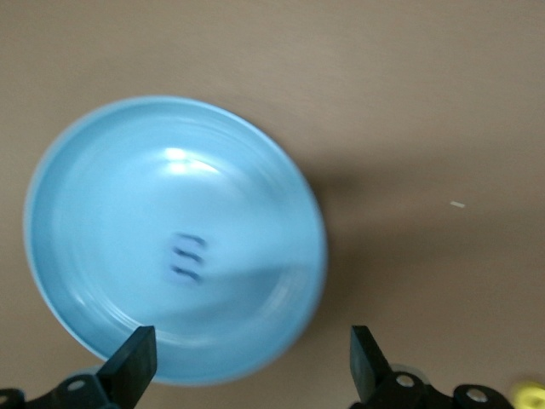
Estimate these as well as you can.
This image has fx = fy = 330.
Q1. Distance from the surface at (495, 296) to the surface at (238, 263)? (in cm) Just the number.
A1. 18.5

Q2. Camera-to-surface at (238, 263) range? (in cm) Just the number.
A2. 23.3

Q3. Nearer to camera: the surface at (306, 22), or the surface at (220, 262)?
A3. surface at (306, 22)

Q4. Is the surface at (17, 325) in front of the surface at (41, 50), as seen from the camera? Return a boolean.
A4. False

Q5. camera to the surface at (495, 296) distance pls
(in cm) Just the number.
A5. 23.4

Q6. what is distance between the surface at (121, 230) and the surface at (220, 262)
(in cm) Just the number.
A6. 7.4

